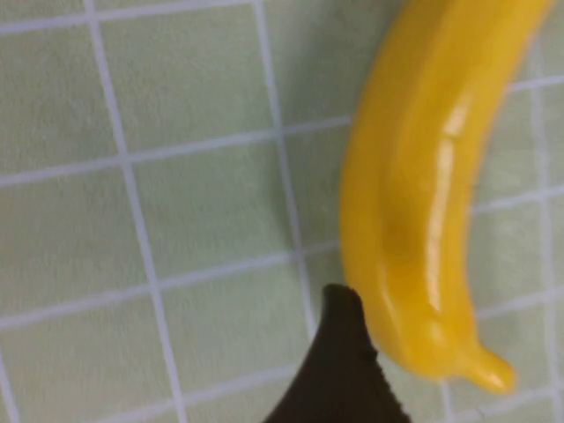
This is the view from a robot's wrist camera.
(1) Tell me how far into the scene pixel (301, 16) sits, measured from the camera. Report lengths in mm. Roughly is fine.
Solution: Depth: 180 mm.
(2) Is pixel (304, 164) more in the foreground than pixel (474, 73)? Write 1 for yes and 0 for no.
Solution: 0
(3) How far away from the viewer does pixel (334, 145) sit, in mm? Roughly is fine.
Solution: Estimated at 189 mm.
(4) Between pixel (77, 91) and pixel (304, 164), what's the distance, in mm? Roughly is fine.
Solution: Approximately 77 mm.
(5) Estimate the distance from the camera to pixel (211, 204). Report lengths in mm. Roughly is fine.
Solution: It's about 181 mm away.
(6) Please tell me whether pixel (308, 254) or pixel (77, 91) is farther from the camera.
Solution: Pixel (308, 254) is deeper.
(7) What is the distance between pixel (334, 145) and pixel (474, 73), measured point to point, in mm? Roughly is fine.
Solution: It comes to 52 mm.
